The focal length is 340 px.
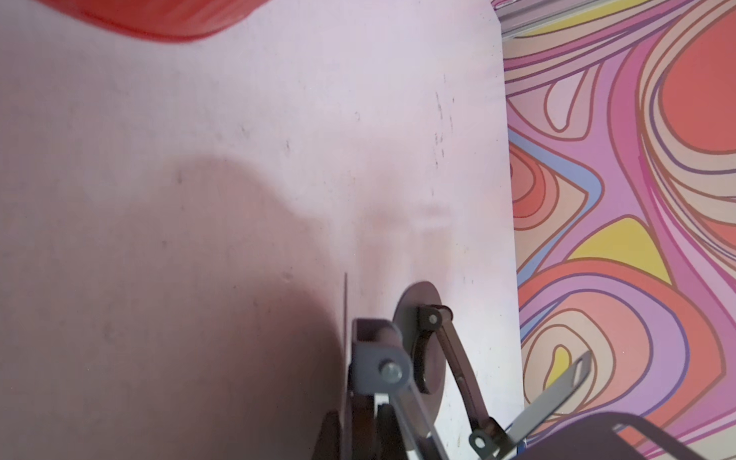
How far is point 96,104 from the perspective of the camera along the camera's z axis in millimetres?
62

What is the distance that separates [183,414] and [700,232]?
60.3 cm

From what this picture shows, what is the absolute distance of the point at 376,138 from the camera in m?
0.16

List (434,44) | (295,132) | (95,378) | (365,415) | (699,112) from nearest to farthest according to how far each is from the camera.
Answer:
1. (95,378)
2. (365,415)
3. (295,132)
4. (434,44)
5. (699,112)

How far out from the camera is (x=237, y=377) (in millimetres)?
86

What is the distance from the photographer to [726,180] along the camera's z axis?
447 millimetres

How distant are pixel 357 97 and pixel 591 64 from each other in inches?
19.78

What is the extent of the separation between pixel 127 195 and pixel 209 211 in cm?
1.9

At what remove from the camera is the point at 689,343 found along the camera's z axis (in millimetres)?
474

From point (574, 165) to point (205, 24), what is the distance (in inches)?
22.10

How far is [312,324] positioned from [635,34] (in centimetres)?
58.6

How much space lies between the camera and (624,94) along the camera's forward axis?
490 mm

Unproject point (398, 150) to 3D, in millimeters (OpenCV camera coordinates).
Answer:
(15, -39, 182)

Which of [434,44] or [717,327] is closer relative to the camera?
[434,44]

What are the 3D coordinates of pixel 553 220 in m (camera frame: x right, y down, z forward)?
(0.281, -0.012, 0.542)

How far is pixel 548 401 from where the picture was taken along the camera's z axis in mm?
163

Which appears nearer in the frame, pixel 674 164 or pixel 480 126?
pixel 480 126

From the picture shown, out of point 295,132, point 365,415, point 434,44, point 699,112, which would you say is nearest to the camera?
point 365,415

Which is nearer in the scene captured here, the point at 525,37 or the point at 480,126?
the point at 480,126

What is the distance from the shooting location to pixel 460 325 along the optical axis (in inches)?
10.45

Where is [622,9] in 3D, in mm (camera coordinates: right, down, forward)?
(334, -273, 485)

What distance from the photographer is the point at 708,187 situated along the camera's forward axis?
0.46 m

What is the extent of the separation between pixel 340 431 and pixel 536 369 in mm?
584
